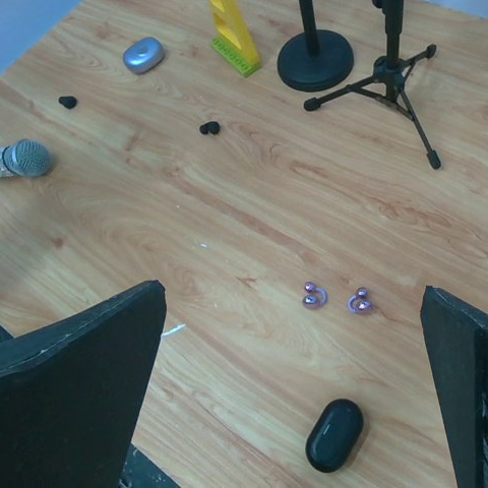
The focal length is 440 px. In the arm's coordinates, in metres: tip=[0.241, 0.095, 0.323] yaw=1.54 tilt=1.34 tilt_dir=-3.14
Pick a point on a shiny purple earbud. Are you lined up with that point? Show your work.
Shiny purple earbud: pixel (314, 299)
Where the gripper would land, going straight down: (343, 399)
Gap right in the image ≈ -0.028 m
Gap up in the image ≈ 0.104 m
Image right, in the arm's axes = (cos(yaw), sin(yaw)) = (cos(1.54), sin(1.54)) = (0.031, 1.000)
Image up, in the arm's axes = (-sin(yaw), cos(yaw)) = (-1.000, 0.031)
Move = gap right × image right + gap up × image up = -0.028 × (0.031, 1.000) + 0.104 × (-1.000, 0.031) = (-0.105, -0.025) m
New position = tip + move = (0.241, 0.095) + (-0.105, -0.025) = (0.136, 0.070) m
Distance to move = √((-0.105)² + (-0.025)²) = 0.108 m
Lined up (within 0.02 m)? 0.108 ≥ 0.02, so no
